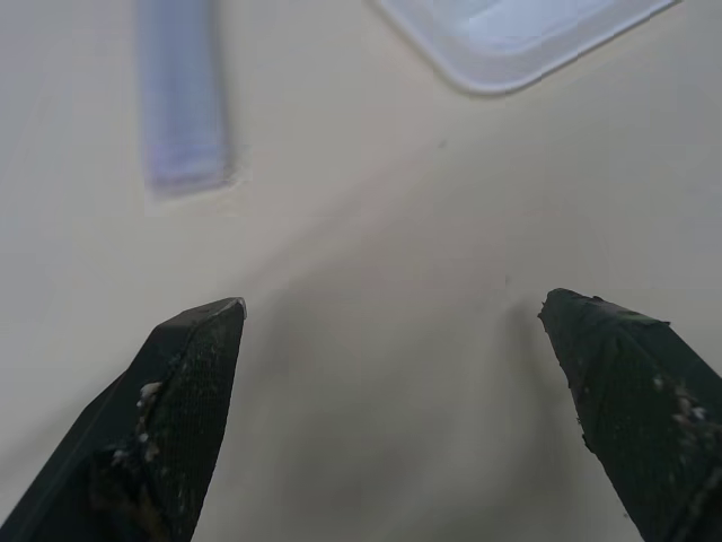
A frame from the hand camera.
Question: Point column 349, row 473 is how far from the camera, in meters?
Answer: Close to 0.101 meters.

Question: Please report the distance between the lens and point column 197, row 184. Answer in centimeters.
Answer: It's about 14.7 centimeters away.

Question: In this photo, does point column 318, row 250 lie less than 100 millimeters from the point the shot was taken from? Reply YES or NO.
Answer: NO.

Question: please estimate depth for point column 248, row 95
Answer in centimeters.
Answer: The depth is 15.8 centimeters.

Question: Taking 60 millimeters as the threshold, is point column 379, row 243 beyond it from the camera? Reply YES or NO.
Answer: YES.

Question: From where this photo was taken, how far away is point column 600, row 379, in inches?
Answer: Roughly 3.1 inches.

